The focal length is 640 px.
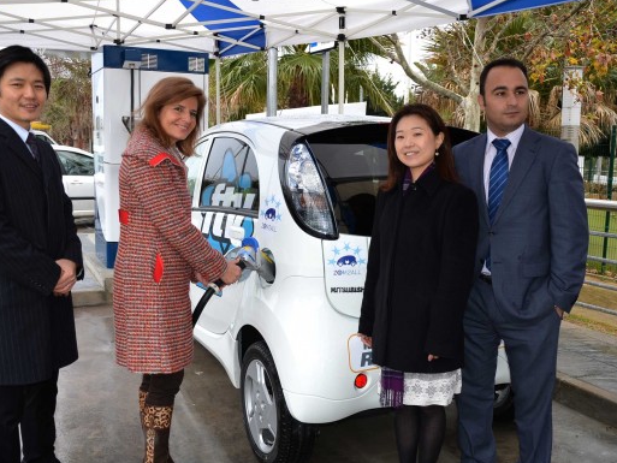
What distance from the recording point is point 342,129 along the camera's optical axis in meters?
3.14

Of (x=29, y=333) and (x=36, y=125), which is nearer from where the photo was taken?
(x=29, y=333)

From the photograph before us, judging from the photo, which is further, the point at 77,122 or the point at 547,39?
the point at 77,122

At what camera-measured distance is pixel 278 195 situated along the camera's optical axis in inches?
121

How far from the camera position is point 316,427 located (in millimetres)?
3119

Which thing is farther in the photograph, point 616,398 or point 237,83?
point 237,83

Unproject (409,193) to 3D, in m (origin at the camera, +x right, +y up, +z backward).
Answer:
(0.41, 0.16, -2.58)

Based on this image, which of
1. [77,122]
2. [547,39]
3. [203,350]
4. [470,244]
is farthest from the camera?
[77,122]

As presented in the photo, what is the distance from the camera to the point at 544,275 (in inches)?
106

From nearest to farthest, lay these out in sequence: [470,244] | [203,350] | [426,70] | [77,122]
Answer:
[470,244] → [203,350] → [426,70] → [77,122]

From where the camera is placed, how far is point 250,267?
3.08 m

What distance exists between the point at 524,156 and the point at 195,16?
199 inches

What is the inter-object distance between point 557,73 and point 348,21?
9.75 meters

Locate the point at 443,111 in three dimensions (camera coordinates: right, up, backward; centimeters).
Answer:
(360, 321, -1709)

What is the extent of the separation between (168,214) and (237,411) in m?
1.88

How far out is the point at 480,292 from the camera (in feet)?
9.25

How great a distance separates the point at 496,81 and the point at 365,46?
1237 centimetres

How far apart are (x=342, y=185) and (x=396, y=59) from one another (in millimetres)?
9248

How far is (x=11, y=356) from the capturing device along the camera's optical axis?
2680 mm

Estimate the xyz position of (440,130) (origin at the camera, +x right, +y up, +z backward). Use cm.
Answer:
(54, 41, -262)

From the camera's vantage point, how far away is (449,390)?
2598 mm

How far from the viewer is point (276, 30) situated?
278 inches

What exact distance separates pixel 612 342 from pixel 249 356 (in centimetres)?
353
